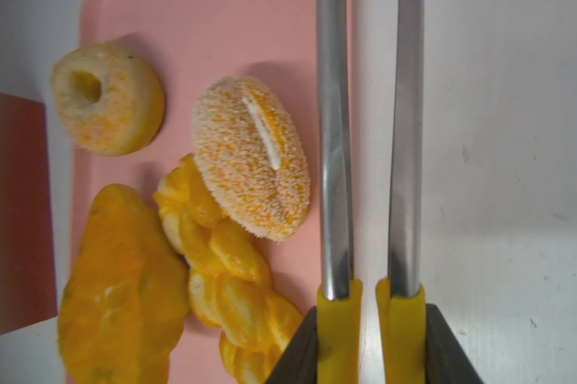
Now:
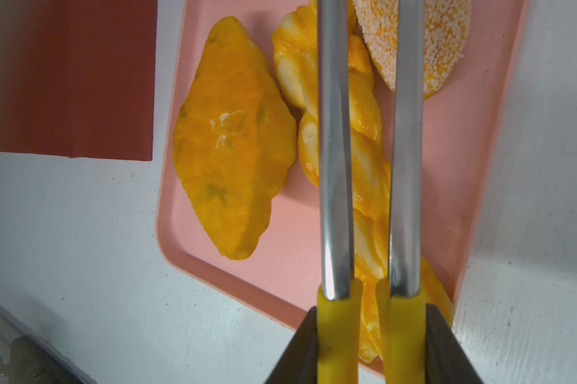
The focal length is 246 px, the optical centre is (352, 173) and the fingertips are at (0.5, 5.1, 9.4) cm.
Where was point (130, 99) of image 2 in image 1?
[21, 267]
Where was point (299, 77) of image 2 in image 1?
[179, 235]
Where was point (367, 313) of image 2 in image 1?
out of view
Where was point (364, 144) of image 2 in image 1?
[243, 289]
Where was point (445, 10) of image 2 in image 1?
[277, 183]
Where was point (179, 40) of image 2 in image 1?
[71, 199]
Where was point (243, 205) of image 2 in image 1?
[130, 382]
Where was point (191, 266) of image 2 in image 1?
out of view
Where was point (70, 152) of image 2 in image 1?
out of view
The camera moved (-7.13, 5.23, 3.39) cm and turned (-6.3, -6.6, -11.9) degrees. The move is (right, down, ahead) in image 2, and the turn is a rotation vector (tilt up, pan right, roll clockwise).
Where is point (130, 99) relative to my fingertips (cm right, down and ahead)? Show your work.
In image 1: (21, 267)
Lens distortion: small, but non-square pixels can throw off triangulation
Estimated depth ≈ 21.3 cm
Right of the camera ≈ -19.4 cm
Down from the camera ≈ -6.0 cm
From the fingertips = (right, down, depth) - fingertips = (-19.4, -6.0, 21.3) - (0.5, 5.1, 9.4) = (-19.9, -11.1, 11.9) cm
Is that point where the fingertips would close? no
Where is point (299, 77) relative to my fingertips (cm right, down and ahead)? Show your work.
In image 1: (179, 235)
Lens distortion: small, but non-square pixels can throw off triangulation
Estimated depth ≈ 14.9 cm
Right of the camera ≈ -3.2 cm
Down from the camera ≈ -5.4 cm
From the fingertips = (right, down, depth) - fingertips = (-3.2, -5.4, 14.9) - (0.5, 5.1, 9.4) = (-3.7, -10.5, 5.5) cm
Is that point where the fingertips would close? no
